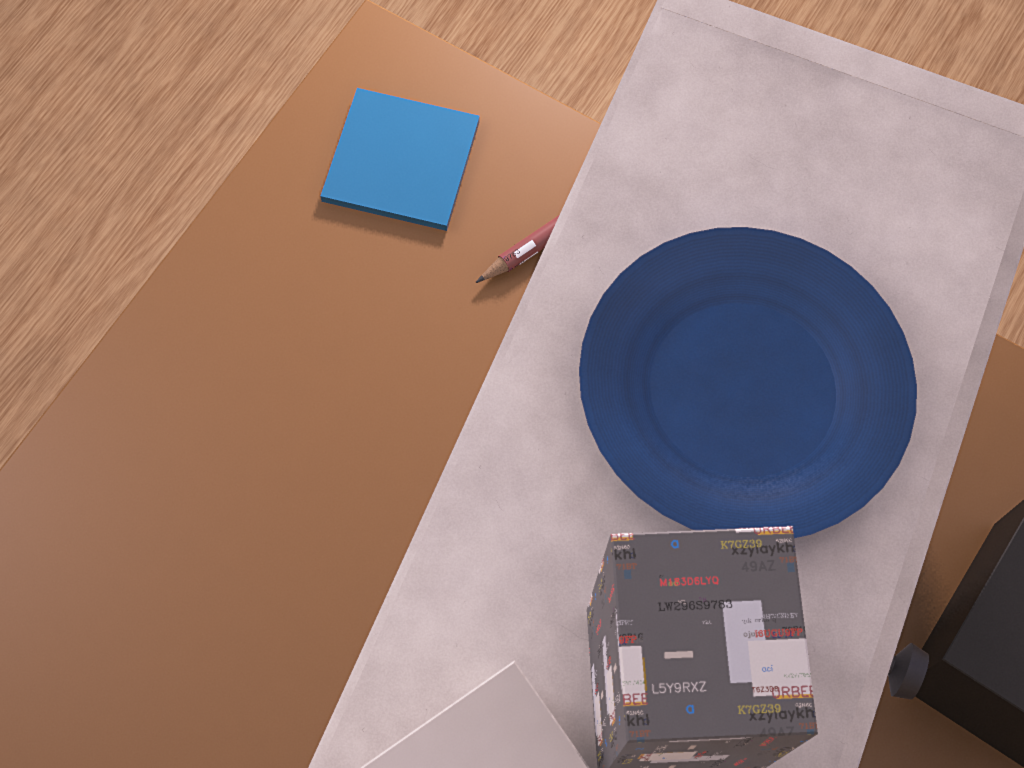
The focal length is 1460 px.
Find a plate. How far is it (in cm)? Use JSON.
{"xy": [748, 382], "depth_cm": 66.6}
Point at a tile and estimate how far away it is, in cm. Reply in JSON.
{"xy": [401, 159], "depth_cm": 109.6}
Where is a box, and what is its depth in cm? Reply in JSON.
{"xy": [699, 650], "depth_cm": 50.2}
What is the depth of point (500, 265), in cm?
106.2
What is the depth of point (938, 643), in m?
0.928
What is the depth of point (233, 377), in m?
1.039
